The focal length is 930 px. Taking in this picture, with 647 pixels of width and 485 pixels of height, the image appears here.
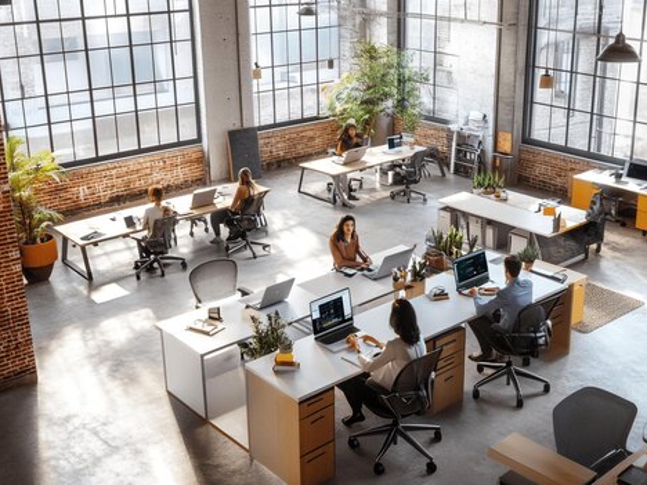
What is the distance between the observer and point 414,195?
53.3ft

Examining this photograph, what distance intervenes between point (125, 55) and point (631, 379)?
10.0m

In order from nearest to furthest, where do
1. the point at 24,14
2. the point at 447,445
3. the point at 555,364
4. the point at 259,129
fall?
the point at 447,445 → the point at 555,364 → the point at 24,14 → the point at 259,129

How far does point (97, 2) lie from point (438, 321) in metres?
9.04

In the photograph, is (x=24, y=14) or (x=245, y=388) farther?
(x=24, y=14)

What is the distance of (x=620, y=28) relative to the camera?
1454 centimetres

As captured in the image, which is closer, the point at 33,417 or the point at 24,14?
the point at 33,417

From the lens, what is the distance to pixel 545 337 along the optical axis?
9.15 metres

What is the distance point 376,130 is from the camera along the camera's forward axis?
62.0 ft

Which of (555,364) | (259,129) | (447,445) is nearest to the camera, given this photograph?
(447,445)

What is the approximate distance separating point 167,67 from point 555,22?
666cm

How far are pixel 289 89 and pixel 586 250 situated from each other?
7390 mm

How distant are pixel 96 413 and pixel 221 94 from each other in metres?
8.53

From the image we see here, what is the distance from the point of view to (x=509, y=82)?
16.1 metres

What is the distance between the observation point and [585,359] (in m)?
10.2

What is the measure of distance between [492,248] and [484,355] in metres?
3.91

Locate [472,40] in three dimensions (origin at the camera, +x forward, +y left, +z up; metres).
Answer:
(16.58, -2.66, 3.61)

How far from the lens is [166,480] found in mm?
8181

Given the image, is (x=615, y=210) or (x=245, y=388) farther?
(x=615, y=210)

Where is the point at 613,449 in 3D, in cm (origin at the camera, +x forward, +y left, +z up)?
(695, -218, -156)

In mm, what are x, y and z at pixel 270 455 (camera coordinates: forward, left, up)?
(8179, 465, -1862)

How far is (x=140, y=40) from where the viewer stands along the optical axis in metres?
15.8

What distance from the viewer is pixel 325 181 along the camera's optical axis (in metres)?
17.2
